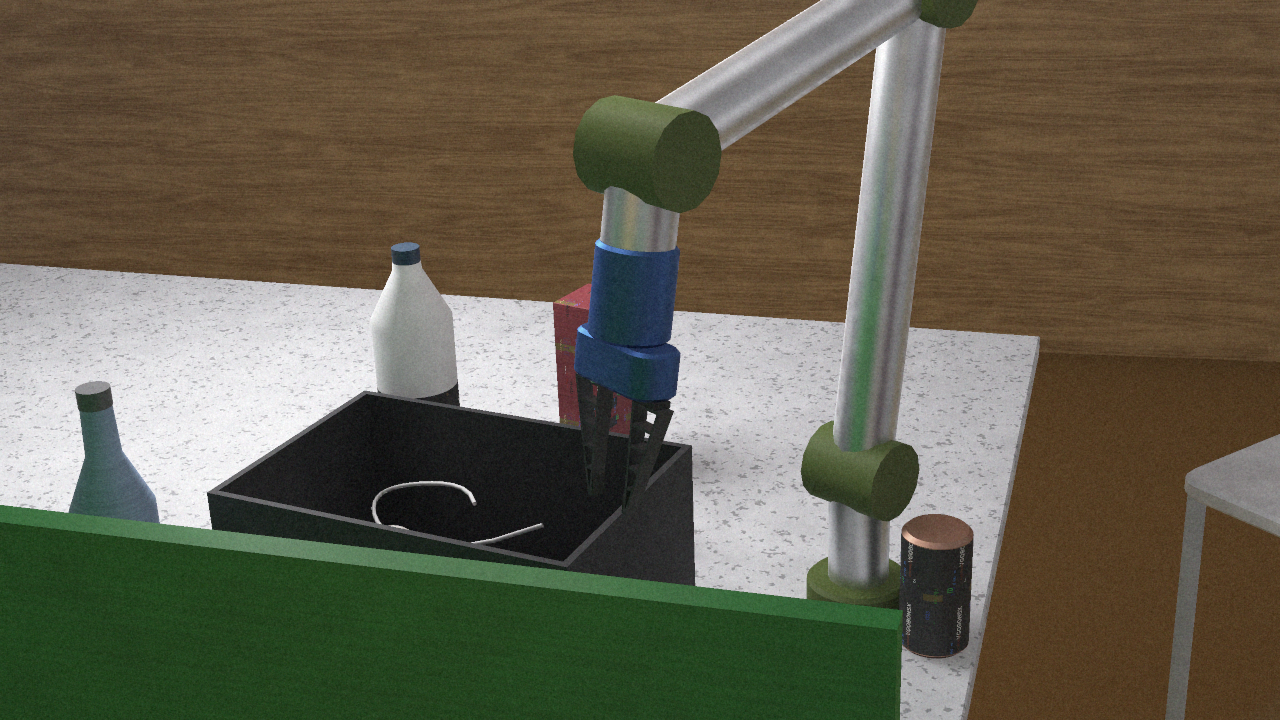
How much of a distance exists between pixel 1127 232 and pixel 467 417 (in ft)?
8.743

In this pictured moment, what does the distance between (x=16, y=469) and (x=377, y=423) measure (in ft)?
1.775

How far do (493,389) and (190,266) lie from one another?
2.539m

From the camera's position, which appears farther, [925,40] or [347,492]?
[347,492]

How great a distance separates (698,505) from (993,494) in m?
0.331

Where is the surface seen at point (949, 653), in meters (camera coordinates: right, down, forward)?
(0.289, 0.274, 1.562)

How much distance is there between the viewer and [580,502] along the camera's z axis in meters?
1.695

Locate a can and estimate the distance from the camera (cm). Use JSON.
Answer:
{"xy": [936, 585], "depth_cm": 153.3}

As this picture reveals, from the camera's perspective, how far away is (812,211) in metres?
4.123

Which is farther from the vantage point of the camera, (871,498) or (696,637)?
(871,498)

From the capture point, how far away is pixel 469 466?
5.715ft

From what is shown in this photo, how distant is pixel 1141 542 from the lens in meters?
3.232

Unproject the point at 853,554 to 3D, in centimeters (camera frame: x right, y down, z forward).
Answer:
(20.5, 18.7, 160.7)

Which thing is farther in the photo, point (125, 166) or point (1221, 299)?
point (125, 166)

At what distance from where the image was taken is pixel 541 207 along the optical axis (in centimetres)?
425.5

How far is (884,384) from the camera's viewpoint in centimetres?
155.3

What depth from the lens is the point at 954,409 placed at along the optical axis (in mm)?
2095

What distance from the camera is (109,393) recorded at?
4.800 ft
